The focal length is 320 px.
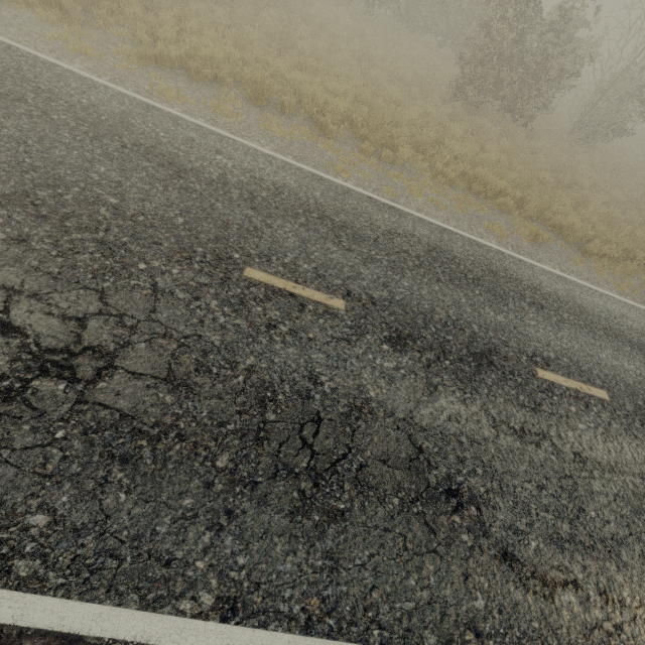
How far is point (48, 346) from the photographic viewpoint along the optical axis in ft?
10.3

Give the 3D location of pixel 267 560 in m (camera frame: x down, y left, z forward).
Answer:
(2.08, 0.48, 2.81)

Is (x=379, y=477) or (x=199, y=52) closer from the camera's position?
(x=379, y=477)

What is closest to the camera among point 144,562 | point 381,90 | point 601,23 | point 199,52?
point 144,562

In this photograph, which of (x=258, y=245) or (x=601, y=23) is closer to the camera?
(x=258, y=245)

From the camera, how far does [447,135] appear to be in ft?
36.7

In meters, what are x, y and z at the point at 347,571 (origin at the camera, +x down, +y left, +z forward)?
(2.29, -0.23, 2.96)

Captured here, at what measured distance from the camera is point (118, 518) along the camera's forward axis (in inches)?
104

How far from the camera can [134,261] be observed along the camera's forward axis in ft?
13.1

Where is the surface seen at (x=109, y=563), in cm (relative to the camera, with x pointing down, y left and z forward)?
(186, 164, 249)

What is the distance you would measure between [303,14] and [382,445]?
17407mm

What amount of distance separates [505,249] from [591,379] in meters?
3.55

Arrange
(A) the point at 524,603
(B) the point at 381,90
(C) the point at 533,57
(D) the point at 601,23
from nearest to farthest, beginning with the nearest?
(A) the point at 524,603 < (B) the point at 381,90 < (C) the point at 533,57 < (D) the point at 601,23

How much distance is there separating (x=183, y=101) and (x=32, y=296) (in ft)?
19.4

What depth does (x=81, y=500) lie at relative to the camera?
103 inches

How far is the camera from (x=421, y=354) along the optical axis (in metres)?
4.72

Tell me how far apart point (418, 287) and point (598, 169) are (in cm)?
1669

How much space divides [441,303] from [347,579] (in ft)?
13.7

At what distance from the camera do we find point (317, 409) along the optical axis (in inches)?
146

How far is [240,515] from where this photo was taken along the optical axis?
2918mm

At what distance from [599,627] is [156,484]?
4802 mm

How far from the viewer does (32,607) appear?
7.39 feet

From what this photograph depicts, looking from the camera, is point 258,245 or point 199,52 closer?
point 258,245
